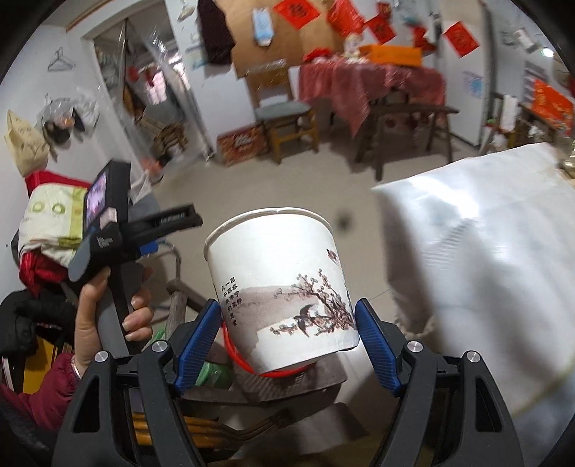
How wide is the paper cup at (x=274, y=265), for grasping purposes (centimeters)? 7.1 cm
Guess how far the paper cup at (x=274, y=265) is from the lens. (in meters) 0.108 m
